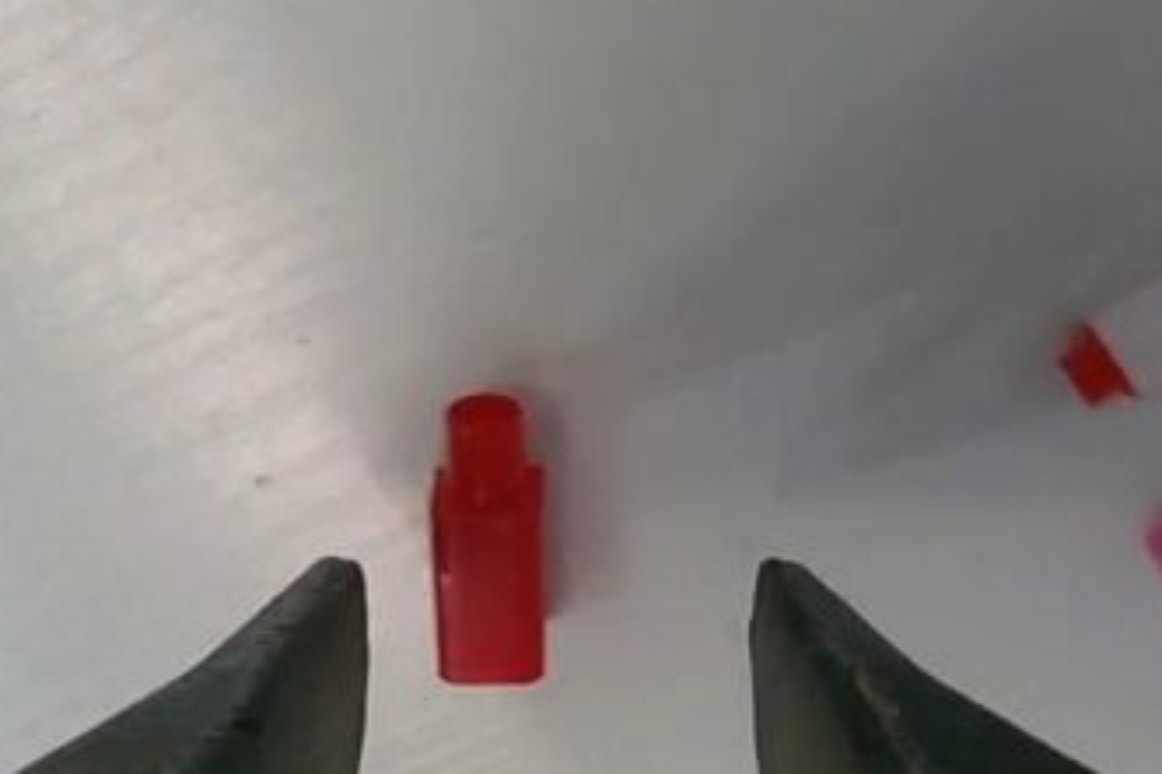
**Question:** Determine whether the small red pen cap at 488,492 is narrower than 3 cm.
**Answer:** Yes

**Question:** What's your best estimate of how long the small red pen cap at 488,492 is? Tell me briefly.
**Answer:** The overall length of the small red pen cap at 488,492 works out to 3.4 cm.

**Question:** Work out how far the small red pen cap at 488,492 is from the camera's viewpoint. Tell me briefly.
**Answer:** The z-distance from the camera to the small red pen cap at 488,492 is 15.2 cm.

